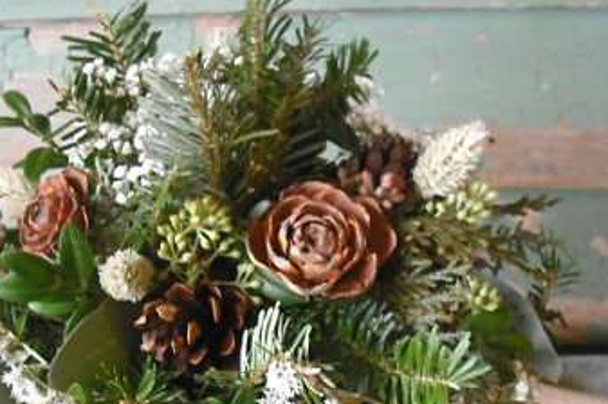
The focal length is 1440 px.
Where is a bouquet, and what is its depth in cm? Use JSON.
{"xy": [230, 365], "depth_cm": 50.5}
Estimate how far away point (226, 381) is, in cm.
49.4
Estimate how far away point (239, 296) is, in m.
0.499
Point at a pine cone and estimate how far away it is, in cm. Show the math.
Pixel: (193, 325)
Edge pixels: (143, 338), (248, 312)
Span in the image = √((248 − 143)² + (338 − 312)²) = 108 px
True span ≈ 3.7 cm
Distance = focal length × true span / span in the image = 1440 × 3.7 / 108 = 49.3 cm
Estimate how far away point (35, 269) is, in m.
0.475
